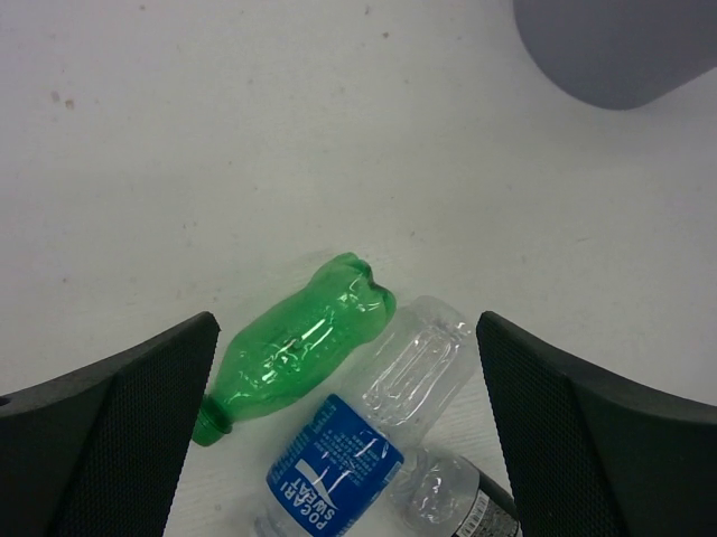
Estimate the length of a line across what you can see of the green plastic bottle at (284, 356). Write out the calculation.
True size ≈ 5.9 cm
Endpoints: (255, 320), (311, 389)
Apparent size = √((311 - 255)² + (389 - 320)²) = 89 px
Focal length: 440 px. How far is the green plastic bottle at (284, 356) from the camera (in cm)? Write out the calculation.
Distance from the camera = focal length · true size / apparent size = 440 · 5.9 / 89 = 29.2 cm
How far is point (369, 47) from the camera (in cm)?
37.8
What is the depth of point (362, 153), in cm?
36.0
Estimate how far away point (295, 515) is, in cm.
25.2
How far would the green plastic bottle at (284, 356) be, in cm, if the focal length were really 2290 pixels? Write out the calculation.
Distance from the camera = focal length · true size / apparent size = 2290 · 5.9 / 89 = 151.8 cm
